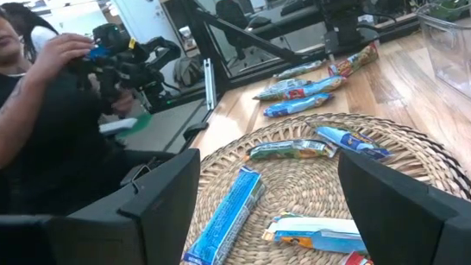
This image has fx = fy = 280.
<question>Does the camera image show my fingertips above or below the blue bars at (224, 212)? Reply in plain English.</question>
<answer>In the camera image, the fingertips are above the blue bars at (224, 212).</answer>
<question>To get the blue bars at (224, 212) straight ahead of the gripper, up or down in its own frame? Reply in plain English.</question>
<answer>In the gripper's frame, pointing straight at the blue bars at (224, 212) requires the gripper to move down.</answer>
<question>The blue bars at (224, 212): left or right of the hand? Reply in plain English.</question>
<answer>The lateral correction needed for the blue bars at (224, 212) is to the left.</answer>
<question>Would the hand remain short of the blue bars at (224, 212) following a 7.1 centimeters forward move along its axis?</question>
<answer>Yes</answer>
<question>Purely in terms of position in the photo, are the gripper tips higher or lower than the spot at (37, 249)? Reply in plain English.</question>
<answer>In the photo, the gripper tips appear higher than the spot at (37, 249).</answer>
